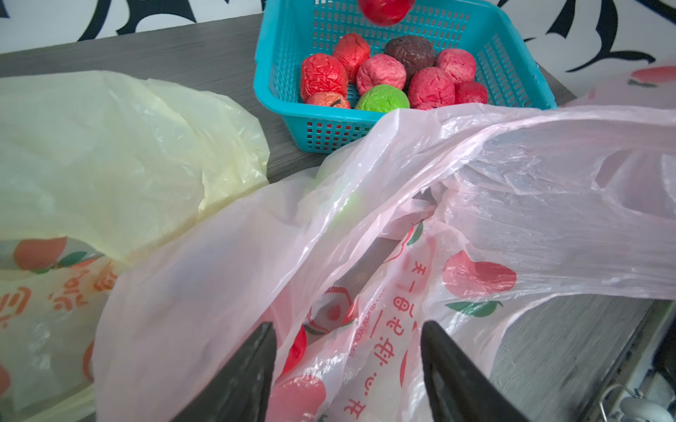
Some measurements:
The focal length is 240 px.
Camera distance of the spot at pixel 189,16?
About 40.7 centimeters
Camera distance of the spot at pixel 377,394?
About 19.3 centimeters
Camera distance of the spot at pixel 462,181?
About 22.1 centimeters
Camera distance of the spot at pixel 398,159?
About 16.1 centimeters
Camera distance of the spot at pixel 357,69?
About 35.2 centimeters
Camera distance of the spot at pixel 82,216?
About 17.7 centimeters
